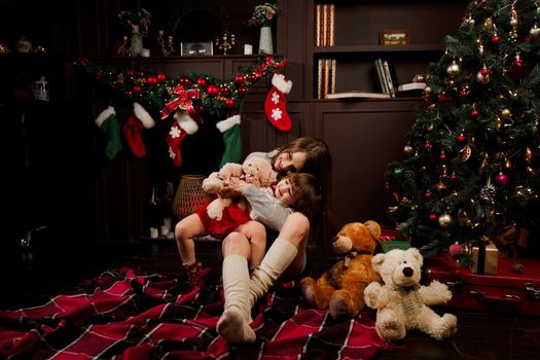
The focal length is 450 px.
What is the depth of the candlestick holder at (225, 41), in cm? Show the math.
Edges: (218, 49), (234, 34)
Actual size ≈ 17.2 cm
Size in pixels = √((234 - 218)² + (49 - 34)²) = 22 px
Depth = focal length · actual size / size in pixels = 450 · 17.2 / 22 = 351.8 cm
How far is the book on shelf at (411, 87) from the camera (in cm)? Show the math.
Edges: (397, 87), (425, 85)
Actual size ≈ 19.8 cm
Size in pixels = √((425 - 397)² + (87 - 85)²) = 28 px
Depth = focal length · actual size / size in pixels = 450 · 19.8 / 28 = 318.2 cm
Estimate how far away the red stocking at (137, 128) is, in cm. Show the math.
Edges: (144, 108), (130, 151)
Actual size ≈ 33.2 cm
Size in pixels = √((144 - 130)² + (151 - 108)²) = 45 px
Depth = focal length · actual size / size in pixels = 450 · 33.2 / 45 = 332.0 cm
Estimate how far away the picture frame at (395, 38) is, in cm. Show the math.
Edges: (378, 37), (408, 37)
Actual size ≈ 22.3 cm
Size in pixels = 408 - 378 = 30 px
Depth = focal length · actual size / size in pixels = 450 · 22.3 / 30 = 334.5 cm
